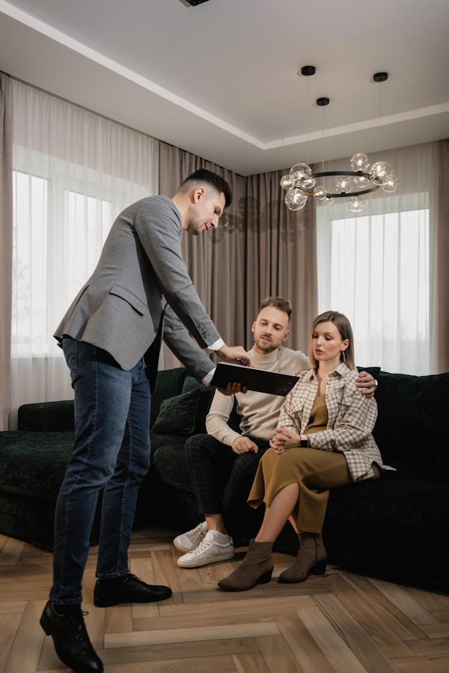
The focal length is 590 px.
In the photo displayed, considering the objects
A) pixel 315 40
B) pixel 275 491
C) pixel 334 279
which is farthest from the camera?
pixel 334 279

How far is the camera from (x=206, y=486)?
2.38 metres

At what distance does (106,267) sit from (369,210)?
3.99m

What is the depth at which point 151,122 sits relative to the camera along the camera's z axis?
14.4ft

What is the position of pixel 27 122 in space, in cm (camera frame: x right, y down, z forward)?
(-126, -138, 379)

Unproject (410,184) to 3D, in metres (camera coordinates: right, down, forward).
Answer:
(1.57, -1.28, 4.98)

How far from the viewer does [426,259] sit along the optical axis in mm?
4879

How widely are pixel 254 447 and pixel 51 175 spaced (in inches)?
98.5

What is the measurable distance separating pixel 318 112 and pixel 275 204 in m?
1.24

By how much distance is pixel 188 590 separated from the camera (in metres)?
2.01

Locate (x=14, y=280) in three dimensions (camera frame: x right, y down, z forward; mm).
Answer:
(-1316, -352, 3684)

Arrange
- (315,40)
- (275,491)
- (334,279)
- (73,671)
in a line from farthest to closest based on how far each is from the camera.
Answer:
(334,279) > (315,40) > (275,491) > (73,671)

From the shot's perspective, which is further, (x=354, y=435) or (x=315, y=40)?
(x=315, y=40)

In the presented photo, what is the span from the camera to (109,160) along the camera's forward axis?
14.3ft

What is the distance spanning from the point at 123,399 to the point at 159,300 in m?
0.33

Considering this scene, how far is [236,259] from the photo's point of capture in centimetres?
566

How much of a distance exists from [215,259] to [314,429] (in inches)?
128

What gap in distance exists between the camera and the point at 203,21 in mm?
3213

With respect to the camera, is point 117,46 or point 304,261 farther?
point 304,261

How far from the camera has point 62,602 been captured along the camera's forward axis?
1.46 m

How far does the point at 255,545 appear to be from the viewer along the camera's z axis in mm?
2027

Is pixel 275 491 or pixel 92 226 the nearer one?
pixel 275 491

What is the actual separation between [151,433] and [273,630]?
169cm
